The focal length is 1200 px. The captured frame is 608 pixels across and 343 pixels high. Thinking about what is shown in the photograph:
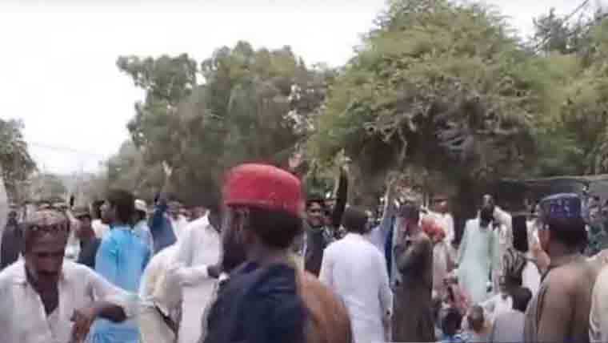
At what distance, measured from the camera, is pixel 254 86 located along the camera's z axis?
57.5 meters

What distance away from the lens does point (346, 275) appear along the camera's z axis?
9.20 meters

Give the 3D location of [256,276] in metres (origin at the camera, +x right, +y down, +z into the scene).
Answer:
(-0.14, 0.30, 3.40)

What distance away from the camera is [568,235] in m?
5.04

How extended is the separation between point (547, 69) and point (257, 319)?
30.7 m

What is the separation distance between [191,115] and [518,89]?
31.3 metres

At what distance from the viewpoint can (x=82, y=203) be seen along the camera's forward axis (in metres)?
15.5

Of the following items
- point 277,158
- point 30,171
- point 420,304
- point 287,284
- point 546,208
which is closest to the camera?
point 287,284

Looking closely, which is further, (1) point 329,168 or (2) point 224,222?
(1) point 329,168

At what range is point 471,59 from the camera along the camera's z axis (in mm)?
32031

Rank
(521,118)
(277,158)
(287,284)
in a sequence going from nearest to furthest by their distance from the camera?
(287,284) → (521,118) → (277,158)

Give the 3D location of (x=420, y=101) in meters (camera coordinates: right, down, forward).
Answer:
(3.07, -1.84, 31.59)

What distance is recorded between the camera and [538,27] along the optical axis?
31594 mm

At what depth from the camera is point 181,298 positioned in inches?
288

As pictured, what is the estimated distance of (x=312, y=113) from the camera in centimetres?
5575

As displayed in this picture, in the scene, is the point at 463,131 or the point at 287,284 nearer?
the point at 287,284

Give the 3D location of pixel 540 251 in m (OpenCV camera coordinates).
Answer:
(1.34, 0.45, 6.77)

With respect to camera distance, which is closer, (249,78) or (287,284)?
(287,284)

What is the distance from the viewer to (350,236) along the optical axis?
960cm

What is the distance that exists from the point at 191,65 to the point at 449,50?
38249 millimetres

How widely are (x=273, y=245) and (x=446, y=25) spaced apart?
102 ft

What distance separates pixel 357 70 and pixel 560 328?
2895 cm

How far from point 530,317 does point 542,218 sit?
430 millimetres
